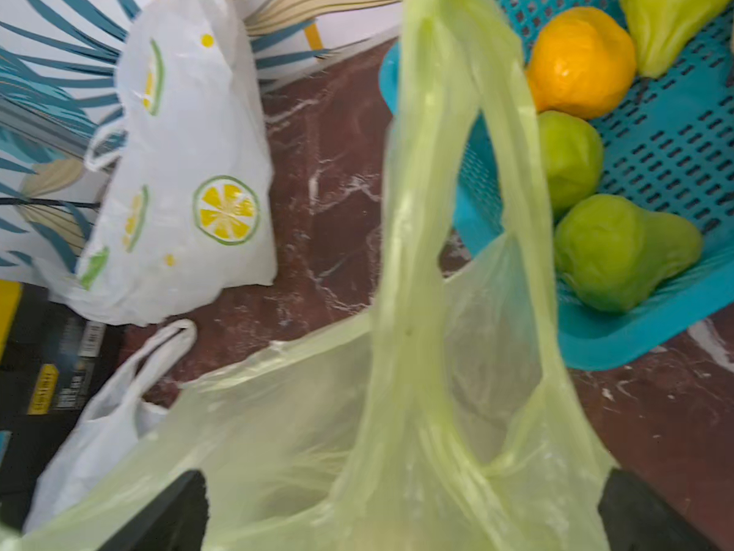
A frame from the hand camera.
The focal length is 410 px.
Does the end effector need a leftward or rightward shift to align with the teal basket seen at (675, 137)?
right

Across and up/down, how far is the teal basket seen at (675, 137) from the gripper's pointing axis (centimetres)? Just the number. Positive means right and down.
[20.0, -2.5]

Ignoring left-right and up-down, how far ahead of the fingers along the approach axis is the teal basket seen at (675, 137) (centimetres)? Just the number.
24.9

